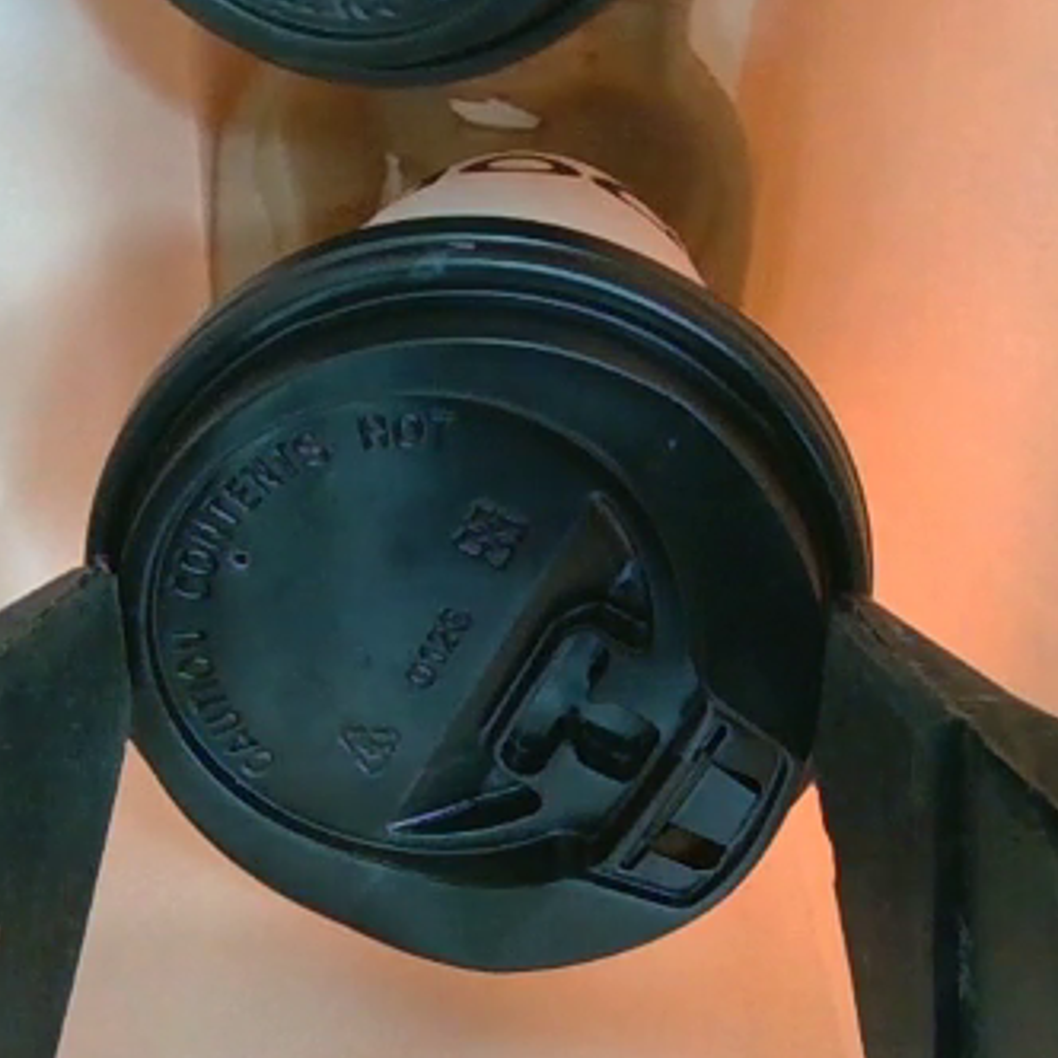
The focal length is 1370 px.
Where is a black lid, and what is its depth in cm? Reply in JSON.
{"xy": [482, 511], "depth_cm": 13.6}
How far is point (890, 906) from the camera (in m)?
0.112
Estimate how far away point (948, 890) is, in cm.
9.7
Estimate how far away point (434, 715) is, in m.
0.143
